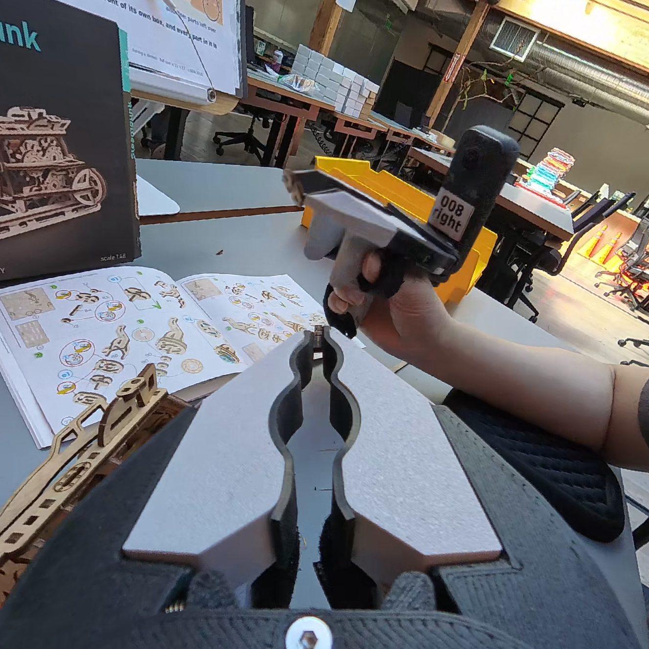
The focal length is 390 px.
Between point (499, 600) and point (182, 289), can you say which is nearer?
point (499, 600)

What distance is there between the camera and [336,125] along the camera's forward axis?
3353 millimetres

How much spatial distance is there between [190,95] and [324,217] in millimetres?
228

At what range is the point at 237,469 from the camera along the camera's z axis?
0.251ft

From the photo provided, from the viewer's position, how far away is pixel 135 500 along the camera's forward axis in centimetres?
7.0

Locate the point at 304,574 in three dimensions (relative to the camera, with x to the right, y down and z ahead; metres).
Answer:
(-0.011, 0.137, 0.202)

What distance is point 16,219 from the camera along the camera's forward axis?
0.918 feet

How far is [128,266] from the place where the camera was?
0.343 m

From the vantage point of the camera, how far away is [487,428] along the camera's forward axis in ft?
1.188

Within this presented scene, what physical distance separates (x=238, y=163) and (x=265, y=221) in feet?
10.998

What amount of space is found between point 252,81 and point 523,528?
252.8 cm

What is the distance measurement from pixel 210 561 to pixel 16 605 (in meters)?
0.028

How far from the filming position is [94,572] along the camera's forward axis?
57 millimetres

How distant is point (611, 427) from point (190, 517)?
0.431 m

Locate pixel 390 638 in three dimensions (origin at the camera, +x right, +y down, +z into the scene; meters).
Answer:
(0.009, 0.040, 0.046)

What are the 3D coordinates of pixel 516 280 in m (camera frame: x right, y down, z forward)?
(1.060, -0.234, 2.224)

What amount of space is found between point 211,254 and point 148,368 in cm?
31.1

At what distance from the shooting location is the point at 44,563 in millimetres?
59

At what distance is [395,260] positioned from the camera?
0.285 meters
